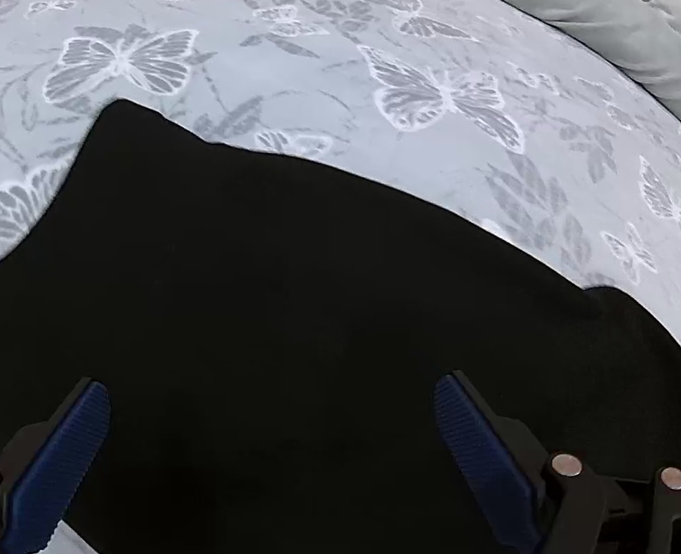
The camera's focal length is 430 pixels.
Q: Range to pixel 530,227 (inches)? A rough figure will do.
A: 11 inches
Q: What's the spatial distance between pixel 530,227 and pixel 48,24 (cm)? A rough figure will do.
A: 46 centimetres
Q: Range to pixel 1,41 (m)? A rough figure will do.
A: 0.27 metres
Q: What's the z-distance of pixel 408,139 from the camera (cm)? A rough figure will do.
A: 30 centimetres
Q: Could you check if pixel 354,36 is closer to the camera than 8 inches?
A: no
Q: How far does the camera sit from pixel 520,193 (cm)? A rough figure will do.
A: 29 centimetres
